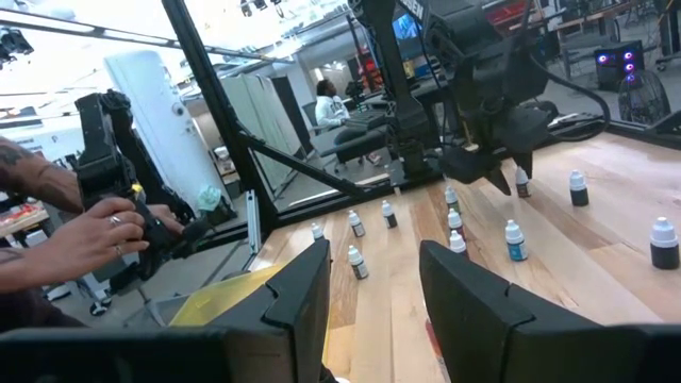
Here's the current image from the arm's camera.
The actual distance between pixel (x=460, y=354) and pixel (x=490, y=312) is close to 20 mm.
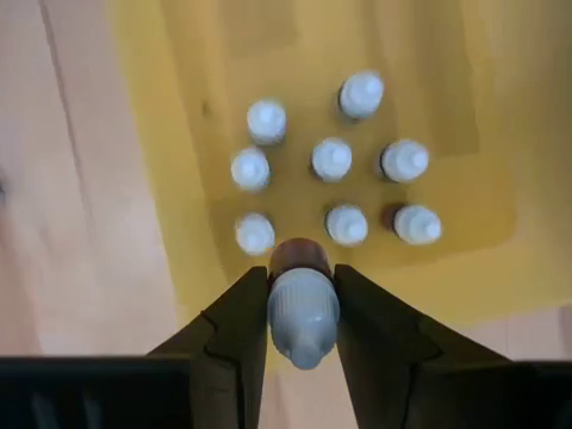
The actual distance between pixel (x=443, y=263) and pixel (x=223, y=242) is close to 124 mm.
